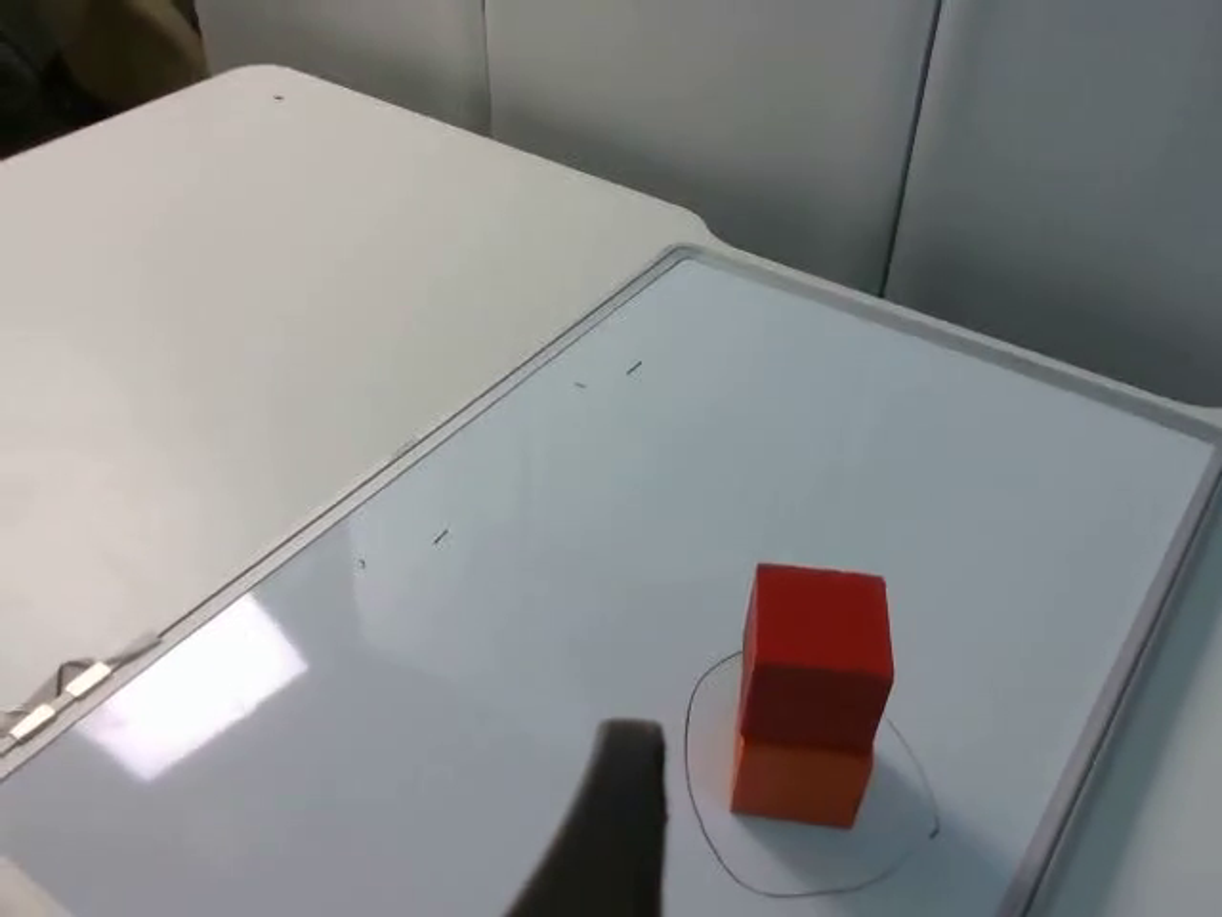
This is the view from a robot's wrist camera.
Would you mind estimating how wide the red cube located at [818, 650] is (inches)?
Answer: I'd say 2.0 inches.
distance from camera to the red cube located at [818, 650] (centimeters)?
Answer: 41.9 centimeters or so.
